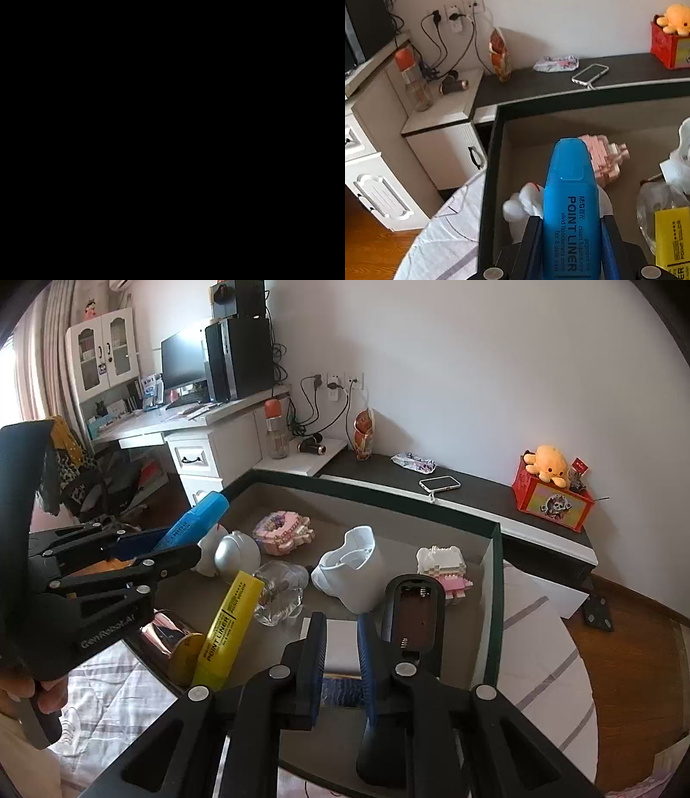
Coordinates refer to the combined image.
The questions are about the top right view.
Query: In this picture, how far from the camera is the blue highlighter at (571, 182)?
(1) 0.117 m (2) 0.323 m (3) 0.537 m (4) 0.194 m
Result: 1
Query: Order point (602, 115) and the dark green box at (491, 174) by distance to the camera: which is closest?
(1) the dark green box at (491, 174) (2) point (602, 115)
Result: 1
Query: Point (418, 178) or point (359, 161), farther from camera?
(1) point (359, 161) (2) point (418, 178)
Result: 2
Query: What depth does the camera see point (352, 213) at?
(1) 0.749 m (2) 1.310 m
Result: 2
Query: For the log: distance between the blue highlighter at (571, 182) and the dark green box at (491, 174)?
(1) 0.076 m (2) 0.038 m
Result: 1
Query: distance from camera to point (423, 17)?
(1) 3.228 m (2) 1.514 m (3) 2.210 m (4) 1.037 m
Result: 4
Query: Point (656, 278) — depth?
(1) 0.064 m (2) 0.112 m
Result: 1
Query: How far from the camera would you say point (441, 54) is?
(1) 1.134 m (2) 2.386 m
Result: 1
